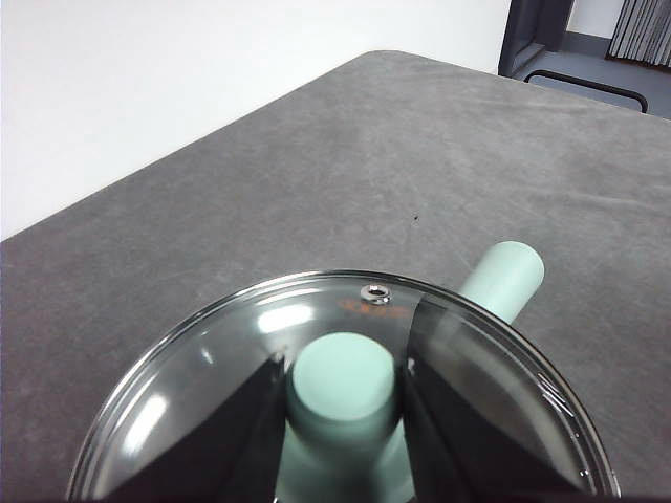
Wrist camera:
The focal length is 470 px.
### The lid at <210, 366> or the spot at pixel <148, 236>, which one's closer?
the lid at <210, 366>

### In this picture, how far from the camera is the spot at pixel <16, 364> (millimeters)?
338 millimetres

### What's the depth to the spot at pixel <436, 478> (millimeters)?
88 millimetres

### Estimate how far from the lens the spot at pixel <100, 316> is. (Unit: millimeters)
369 millimetres

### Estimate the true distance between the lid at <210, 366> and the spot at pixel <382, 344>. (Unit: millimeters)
68 millimetres

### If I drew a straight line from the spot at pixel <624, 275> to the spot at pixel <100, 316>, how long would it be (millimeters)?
429 millimetres

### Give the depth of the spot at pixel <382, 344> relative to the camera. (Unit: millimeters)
194 millimetres

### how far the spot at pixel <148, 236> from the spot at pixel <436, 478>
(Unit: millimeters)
407 millimetres

